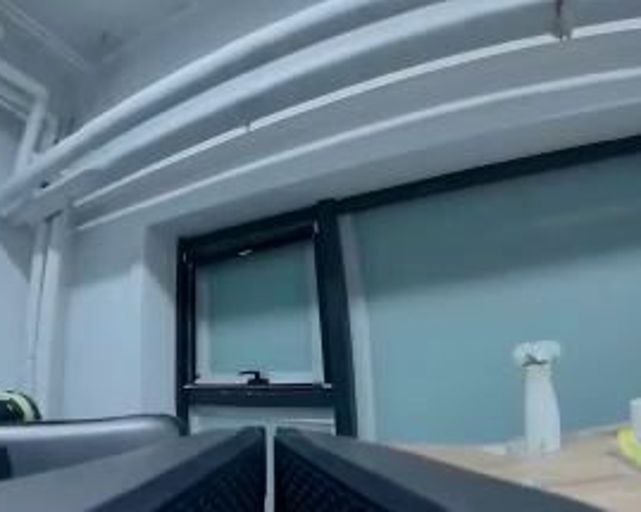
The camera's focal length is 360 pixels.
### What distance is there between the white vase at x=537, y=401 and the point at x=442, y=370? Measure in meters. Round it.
0.6 metres

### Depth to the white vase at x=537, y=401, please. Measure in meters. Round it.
0.9 metres

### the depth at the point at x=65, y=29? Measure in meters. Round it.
1.9 metres

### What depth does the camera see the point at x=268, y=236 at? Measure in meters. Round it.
1.8 metres

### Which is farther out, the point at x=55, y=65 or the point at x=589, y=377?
the point at x=55, y=65

